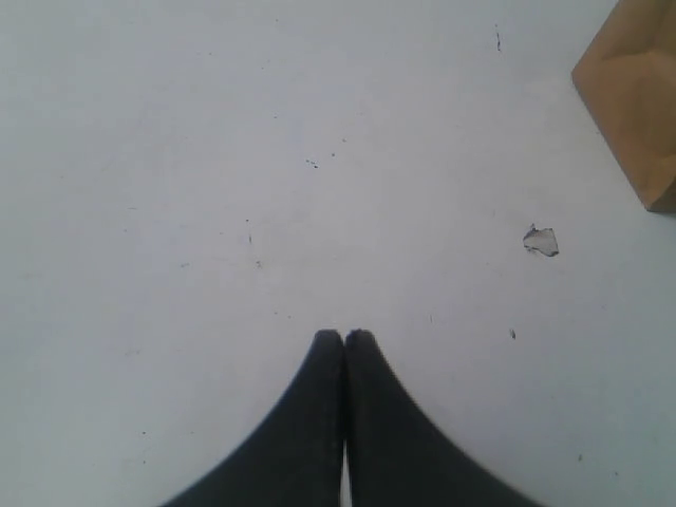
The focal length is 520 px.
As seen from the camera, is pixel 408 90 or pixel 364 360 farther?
pixel 408 90

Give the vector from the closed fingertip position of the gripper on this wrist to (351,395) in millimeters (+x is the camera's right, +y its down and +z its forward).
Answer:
(1, -4, -31)

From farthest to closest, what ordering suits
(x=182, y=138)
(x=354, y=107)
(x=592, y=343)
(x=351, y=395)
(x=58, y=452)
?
(x=354, y=107) > (x=182, y=138) > (x=592, y=343) > (x=58, y=452) > (x=351, y=395)

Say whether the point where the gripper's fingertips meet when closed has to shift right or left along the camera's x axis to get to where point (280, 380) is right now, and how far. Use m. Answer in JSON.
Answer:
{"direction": "left", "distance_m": 0.027}

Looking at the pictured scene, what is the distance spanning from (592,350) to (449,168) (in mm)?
139

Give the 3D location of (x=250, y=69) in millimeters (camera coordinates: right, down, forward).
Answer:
(-62, -116, 377)

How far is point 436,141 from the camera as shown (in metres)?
0.361

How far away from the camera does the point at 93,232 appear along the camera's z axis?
27.1cm

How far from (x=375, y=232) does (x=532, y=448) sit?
5.26 inches

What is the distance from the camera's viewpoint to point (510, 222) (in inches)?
12.75

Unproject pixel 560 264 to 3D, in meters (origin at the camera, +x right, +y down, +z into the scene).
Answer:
(0.132, 0.021, 0.309)

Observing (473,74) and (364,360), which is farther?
(473,74)

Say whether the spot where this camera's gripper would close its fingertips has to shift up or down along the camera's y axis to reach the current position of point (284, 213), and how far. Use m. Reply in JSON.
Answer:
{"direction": "up", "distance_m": 0.041}

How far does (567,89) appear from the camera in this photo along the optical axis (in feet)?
1.402

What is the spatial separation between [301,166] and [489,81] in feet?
0.617

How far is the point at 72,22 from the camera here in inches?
14.81

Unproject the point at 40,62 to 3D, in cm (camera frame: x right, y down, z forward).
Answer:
(-19.4, -11.0, 34.5)

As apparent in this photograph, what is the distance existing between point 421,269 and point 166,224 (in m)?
0.142

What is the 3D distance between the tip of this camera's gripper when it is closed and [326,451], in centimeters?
4.9

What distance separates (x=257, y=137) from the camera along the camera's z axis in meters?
0.334

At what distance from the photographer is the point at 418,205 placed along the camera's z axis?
320 millimetres

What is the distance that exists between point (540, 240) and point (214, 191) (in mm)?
197

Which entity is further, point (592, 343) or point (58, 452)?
point (592, 343)

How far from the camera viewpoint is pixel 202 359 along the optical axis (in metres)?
0.239

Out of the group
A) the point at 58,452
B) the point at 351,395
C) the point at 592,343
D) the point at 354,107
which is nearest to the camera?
the point at 351,395

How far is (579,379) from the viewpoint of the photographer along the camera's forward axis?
263 mm

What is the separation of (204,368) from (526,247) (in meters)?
0.197
